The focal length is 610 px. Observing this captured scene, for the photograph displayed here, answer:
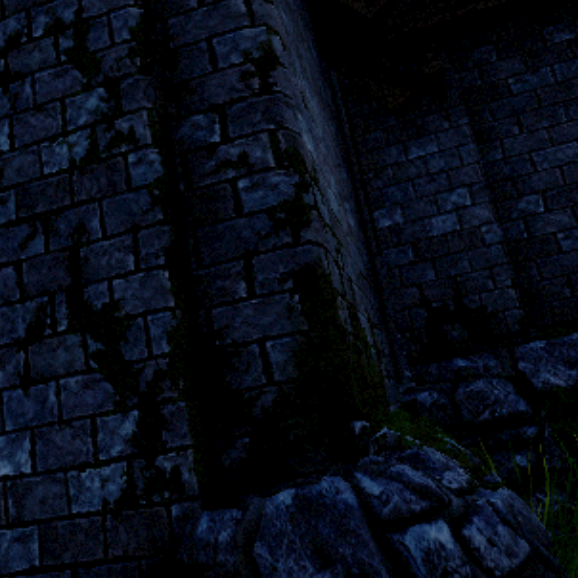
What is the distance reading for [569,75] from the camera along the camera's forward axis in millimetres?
5453

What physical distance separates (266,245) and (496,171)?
11.5ft

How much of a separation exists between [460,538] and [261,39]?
2272mm

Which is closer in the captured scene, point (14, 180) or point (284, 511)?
point (284, 511)

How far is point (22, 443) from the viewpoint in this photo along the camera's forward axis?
260 centimetres

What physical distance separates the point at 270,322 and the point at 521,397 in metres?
2.73

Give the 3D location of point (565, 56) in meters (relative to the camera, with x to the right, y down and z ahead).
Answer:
(2.47, -2.10, 5.48)

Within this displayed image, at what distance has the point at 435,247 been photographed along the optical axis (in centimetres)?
529

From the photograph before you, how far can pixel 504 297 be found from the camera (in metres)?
5.11

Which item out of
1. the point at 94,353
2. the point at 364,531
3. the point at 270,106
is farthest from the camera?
the point at 270,106

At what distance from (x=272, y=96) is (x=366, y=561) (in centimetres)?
196

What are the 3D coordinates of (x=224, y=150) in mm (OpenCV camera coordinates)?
(-300, -652, 2800)

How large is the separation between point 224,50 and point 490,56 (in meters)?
3.66

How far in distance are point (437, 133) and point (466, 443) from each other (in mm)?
2640

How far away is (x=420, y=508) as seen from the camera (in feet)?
7.07

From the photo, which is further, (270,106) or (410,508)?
(270,106)

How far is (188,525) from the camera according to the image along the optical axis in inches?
93.0

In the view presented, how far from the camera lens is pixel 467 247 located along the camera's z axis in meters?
5.23

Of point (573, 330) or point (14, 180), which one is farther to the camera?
point (573, 330)

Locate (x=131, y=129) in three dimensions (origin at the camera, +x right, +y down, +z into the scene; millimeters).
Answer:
(-718, -732, 2710)

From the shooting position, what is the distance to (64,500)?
2512 mm

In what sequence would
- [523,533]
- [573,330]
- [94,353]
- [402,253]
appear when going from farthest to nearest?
[402,253]
[573,330]
[94,353]
[523,533]

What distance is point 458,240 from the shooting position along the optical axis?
526cm
